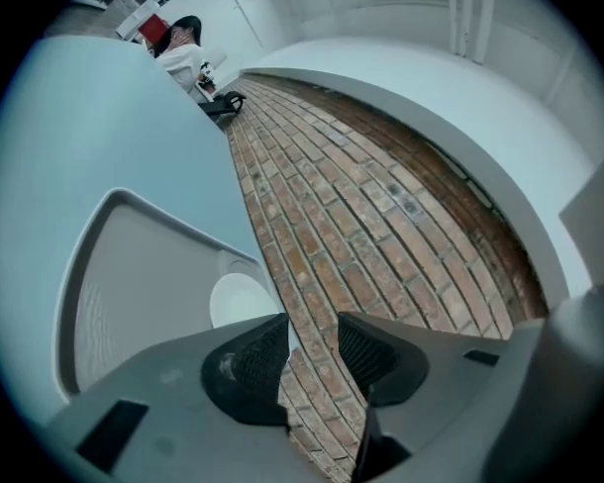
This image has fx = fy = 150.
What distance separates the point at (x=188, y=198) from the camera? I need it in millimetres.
288 mm.
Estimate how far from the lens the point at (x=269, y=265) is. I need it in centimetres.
45.3 cm.
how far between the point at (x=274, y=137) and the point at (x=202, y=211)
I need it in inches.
23.1 in.
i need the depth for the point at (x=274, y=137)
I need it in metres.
0.668 m.
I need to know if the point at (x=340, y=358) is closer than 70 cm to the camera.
Yes.
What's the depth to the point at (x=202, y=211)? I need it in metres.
0.315 m.
